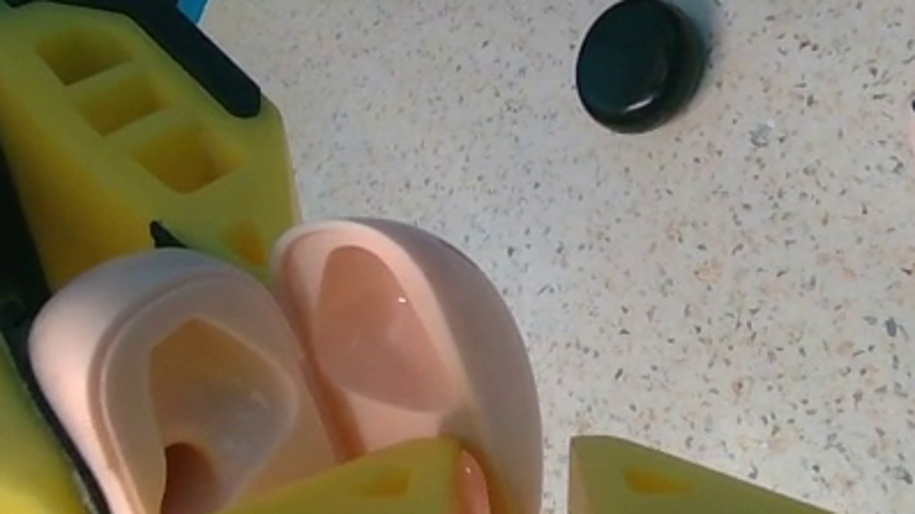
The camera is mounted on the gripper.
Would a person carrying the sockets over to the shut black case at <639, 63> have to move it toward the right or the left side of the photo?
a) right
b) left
a

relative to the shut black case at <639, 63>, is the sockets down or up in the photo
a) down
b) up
a

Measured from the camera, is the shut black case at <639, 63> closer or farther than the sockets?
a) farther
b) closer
a

